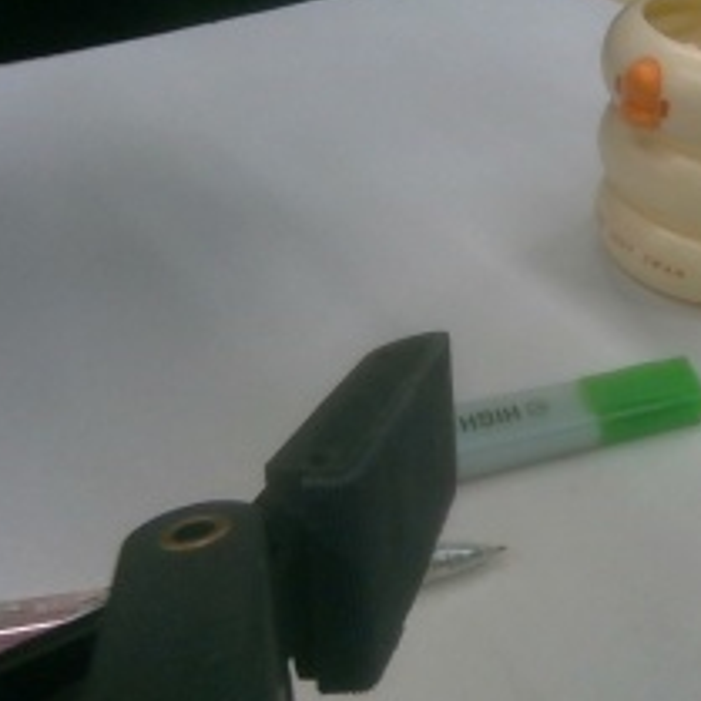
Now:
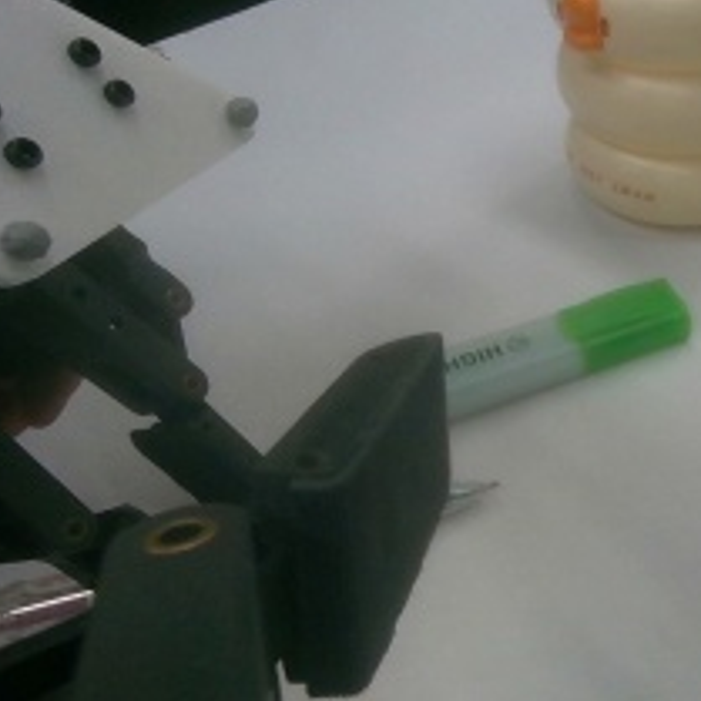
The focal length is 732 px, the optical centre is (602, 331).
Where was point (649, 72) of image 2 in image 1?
[695, 155]
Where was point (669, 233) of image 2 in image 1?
[688, 306]
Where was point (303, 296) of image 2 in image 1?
[317, 326]
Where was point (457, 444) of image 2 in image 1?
[464, 493]
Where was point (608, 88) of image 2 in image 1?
[653, 164]
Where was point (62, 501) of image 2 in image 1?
moved
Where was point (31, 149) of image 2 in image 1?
moved
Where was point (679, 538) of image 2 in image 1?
[684, 629]
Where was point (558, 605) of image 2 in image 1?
[561, 687]
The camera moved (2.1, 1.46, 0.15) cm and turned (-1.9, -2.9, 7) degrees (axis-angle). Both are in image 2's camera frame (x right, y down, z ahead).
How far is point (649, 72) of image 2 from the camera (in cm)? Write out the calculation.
In image 1: (695, 155)
Lens distortion: small
Without the rotation = (695, 155) rotated by (1.9, 2.9, -7) degrees = (710, 115)
Disparity in x = 710 - 649 = 61 px
Pixels from centre = 710 - 602 = 108 px
Depth = (focal length · move right - pixels from centre · move ahead) / disparity = (732 · 2.1 - 108 · 0.15) / 61 = (1537.2 - 16.2) / 61 = 1521 / 61 = 24.9 cm
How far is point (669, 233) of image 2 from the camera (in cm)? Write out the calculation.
In image 1: (688, 306)
Lens distortion: small
Without the rotation = (688, 306) rotated by (1.9, 2.9, -7) degrees = (721, 269)
Disparity in x = 721 - 669 = 52 px
Pixels from centre = 721 - 602 = 119 px
Depth = (focal length · move right - pixels from centre · move ahead) / disparity = (732 · 2.1 - 119 · 0.15) / 52 = (1537.2 - 17.85) / 52 = 1519.35 / 52 = 29.2 cm
